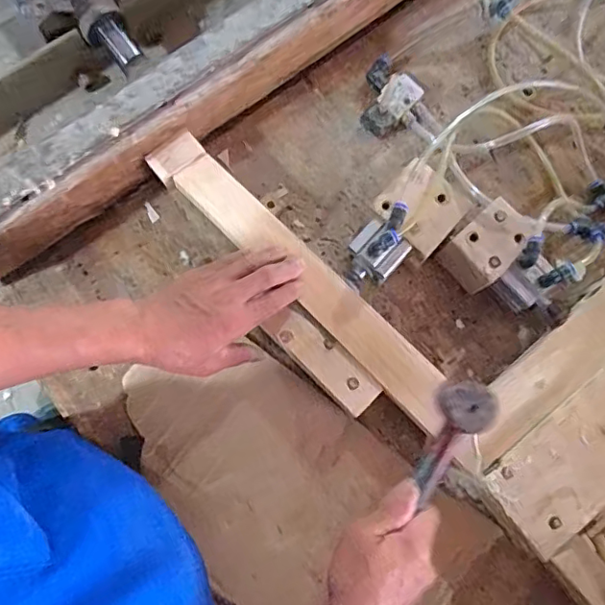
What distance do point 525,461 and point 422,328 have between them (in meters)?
0.17

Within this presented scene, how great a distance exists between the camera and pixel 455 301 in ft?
2.09

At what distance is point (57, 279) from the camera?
0.62 m

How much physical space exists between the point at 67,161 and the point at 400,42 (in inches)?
16.68

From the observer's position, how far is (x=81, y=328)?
45.6 centimetres

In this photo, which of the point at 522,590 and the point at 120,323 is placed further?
the point at 522,590

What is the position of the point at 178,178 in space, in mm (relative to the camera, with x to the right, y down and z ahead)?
(-135, -135, 601)

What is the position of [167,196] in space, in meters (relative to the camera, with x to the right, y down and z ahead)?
(-0.157, -0.124, 0.644)

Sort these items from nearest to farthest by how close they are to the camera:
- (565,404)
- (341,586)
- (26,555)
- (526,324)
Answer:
(26,555)
(341,586)
(565,404)
(526,324)

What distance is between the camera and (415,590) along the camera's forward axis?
45.6 centimetres

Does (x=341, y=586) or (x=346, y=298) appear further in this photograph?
(x=346, y=298)

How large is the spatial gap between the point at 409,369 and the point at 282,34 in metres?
0.38

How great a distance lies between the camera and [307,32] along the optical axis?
60.8cm

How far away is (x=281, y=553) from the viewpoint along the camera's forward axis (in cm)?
57.8

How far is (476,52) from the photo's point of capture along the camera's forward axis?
692mm

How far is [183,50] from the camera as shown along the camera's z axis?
1.872ft

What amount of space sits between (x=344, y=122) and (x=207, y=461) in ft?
1.40

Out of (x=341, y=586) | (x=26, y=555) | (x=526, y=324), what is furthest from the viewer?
(x=526, y=324)

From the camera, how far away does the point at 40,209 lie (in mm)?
552

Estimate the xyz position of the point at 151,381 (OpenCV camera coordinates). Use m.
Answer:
(-0.165, 0.087, 0.604)

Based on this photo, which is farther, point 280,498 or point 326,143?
point 326,143

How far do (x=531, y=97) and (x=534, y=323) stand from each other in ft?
0.93

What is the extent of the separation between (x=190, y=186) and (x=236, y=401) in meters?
0.24
